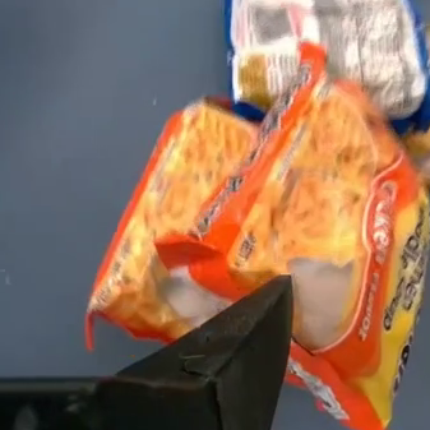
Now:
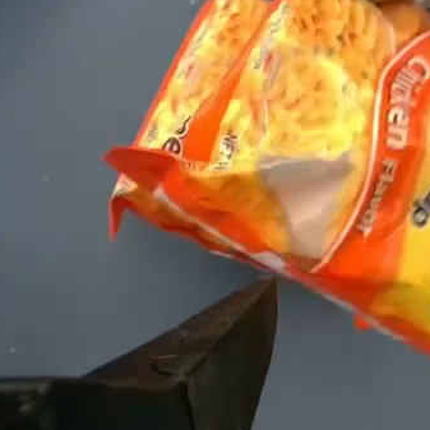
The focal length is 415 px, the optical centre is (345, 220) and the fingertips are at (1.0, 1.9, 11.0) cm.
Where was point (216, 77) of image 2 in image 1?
[185, 192]
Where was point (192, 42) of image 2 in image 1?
[161, 158]
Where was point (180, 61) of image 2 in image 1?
[151, 176]
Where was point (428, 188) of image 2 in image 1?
[391, 298]
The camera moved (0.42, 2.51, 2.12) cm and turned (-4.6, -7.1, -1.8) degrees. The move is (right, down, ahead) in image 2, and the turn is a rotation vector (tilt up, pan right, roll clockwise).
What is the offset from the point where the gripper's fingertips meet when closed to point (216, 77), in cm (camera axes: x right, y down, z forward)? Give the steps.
In image 1: (185, 192)
Lens distortion: small
With the camera's turn undone = (185, 192) rotated by (4.6, 7.1, 1.8) degrees = (242, 156)
Disparity in y = 156 - 77 = 79 px
Pixels from centre = 156 - 220 = -64 px
Depth = (focal length * move down - pixels from centre * move ahead) / disparity = (415 * 2.51 - (-64) * 2.12) / 79 = (1041.65 - (-135.68)) / 79 = 1177.33 / 79 = 14.9 cm
Right of the camera = (x - centre x) * depth / focal length = (216 - 345) * 14.9 / 415 = -4.6 cm
Down from the camera = (y - centre y) * depth / focal length = (77 - 220) * 14.9 / 415 = -5.1 cm
Offset = (right, down, depth) - fingertips = (-4.6, -5.1, 14.9) - (1.0, 1.9, 11.0) = (-5.6, -7.0, 3.9) cm
Between the fingers? no
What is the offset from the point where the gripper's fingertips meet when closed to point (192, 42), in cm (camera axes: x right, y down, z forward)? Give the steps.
In image 1: (161, 158)
Lens distortion: small
With the camera's turn undone = (161, 158) rotated by (4.6, 7.1, 1.8) degrees = (220, 122)
Disparity in y = 122 - 42 = 80 px
Pixels from centre = 122 - 220 = -98 px
Depth = (focal length * move down - pixels from centre * move ahead) / disparity = (415 * 2.51 - (-98) * 2.12) / 80 = (1041.65 - (-207.76)) / 80 = 1249.41 / 80 = 15.6 cm
Right of the camera = (x - centre x) * depth / focal length = (192 - 345) * 15.6 / 415 = -5.8 cm
Down from the camera = (y - centre y) * depth / focal length = (42 - 220) * 15.6 / 415 = -6.7 cm
Offset = (right, down, depth) - fingertips = (-5.8, -6.7, 15.6) - (1.0, 1.9, 11.0) = (-6.8, -8.6, 4.6) cm
Between the fingers? no
